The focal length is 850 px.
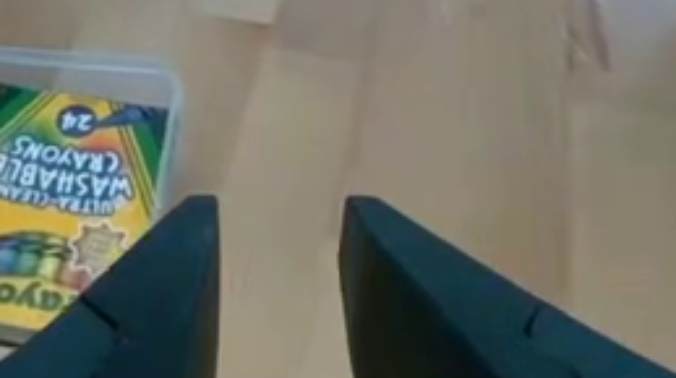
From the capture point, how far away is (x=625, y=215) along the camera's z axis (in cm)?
37.0

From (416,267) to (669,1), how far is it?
0.407m

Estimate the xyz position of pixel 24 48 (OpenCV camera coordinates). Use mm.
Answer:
(-152, -68, 388)

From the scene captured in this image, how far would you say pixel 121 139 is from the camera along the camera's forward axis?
0.316m

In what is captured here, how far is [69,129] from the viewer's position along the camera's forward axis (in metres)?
0.314

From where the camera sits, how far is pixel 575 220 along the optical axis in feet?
1.200

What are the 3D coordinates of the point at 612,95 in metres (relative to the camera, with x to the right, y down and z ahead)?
(0.123, -0.044, 0.408)

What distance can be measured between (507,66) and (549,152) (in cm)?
5.1

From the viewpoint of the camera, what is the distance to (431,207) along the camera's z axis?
0.363 meters

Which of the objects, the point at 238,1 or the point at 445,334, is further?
the point at 238,1

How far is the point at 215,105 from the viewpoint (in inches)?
15.07

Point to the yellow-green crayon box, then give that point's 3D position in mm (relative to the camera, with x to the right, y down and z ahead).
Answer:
(43, 204), at (-107, 6, 296)

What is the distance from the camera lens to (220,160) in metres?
0.366

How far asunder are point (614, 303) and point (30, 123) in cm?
23.3

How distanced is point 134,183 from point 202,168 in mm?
57

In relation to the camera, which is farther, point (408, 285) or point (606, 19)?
point (606, 19)

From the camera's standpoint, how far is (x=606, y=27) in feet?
1.421

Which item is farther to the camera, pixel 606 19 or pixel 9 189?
pixel 606 19
